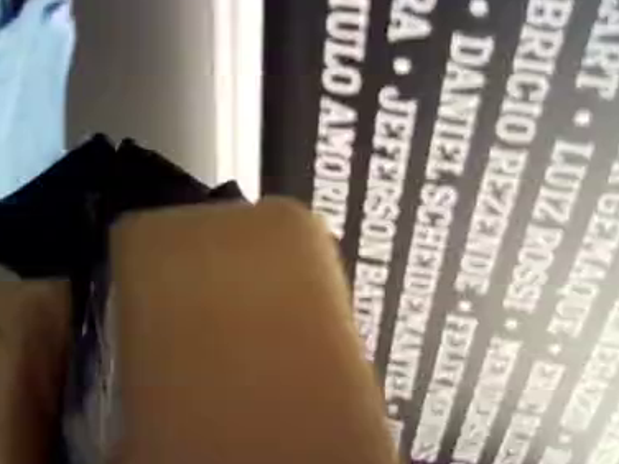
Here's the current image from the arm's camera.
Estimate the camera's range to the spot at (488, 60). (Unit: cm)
Its depth is about 60.5 centimetres.
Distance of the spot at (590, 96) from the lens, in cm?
The depth is 60.9 centimetres.
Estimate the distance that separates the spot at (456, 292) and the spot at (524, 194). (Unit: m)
My estimate is 0.129 metres.
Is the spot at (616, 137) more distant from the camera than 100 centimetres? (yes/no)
no
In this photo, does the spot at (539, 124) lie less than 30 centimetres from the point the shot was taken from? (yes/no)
no
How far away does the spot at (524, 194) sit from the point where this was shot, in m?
I'd say 0.682 metres.
